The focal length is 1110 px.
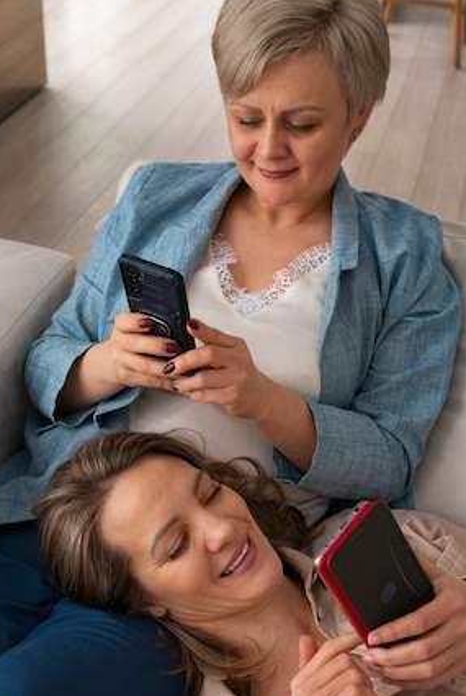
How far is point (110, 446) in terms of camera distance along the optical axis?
1.37 meters

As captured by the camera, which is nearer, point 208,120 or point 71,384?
point 71,384

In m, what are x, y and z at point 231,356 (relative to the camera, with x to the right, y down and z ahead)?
(0.00, 0.01, 1.41)

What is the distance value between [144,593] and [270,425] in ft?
0.99

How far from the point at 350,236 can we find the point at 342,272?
6 centimetres

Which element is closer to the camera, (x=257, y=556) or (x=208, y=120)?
(x=257, y=556)

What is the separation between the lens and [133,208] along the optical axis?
1.72m

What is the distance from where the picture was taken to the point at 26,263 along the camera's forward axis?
177 cm

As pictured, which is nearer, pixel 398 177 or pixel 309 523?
pixel 309 523

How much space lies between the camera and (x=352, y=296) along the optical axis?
5.22 ft

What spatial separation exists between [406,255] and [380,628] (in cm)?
66

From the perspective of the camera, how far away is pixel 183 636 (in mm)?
1326

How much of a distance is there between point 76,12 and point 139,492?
161 inches

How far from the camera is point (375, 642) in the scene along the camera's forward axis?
1.13 meters

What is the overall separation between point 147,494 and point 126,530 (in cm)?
5

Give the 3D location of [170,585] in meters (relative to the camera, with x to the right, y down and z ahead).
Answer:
(-0.07, 0.27, 1.26)

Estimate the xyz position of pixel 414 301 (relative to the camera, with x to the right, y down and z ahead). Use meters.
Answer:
(0.26, -0.07, 1.62)

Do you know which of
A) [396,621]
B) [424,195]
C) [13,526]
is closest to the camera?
[396,621]

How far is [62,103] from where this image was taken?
4107 millimetres

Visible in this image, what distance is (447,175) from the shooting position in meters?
3.67

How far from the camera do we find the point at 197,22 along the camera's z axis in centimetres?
490

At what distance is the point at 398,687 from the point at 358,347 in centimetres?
53

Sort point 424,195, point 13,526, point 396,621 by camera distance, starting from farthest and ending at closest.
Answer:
point 424,195, point 13,526, point 396,621
